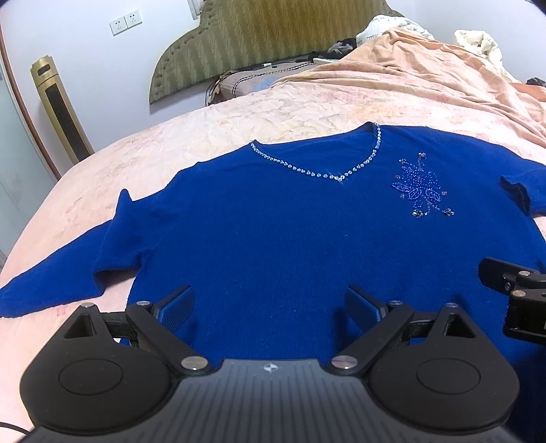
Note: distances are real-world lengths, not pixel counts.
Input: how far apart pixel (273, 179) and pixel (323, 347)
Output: Around 17.7 cm.
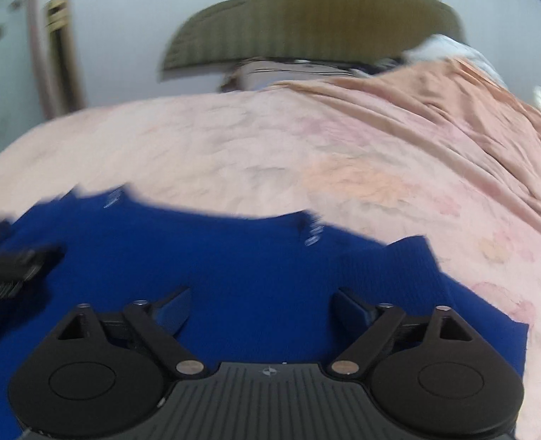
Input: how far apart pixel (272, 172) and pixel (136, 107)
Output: Around 39.7 cm.
